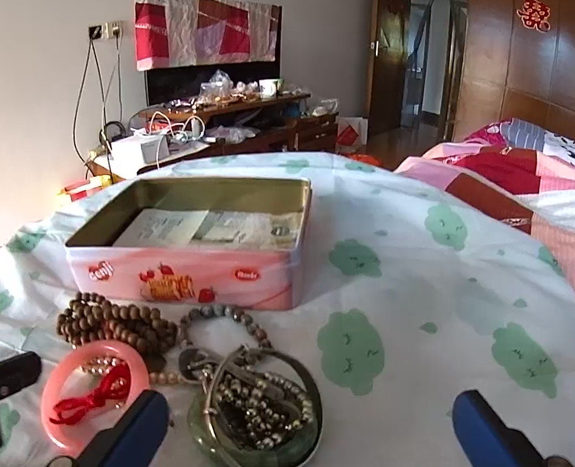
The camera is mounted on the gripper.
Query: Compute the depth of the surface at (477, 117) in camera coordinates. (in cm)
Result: 256.9
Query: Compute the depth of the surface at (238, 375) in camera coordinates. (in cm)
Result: 15.1
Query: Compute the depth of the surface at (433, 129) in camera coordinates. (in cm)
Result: 420.2
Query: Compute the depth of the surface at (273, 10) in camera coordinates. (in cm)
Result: 174.5
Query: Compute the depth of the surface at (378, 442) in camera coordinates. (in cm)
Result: 14.1
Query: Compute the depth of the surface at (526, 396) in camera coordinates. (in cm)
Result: 14.8
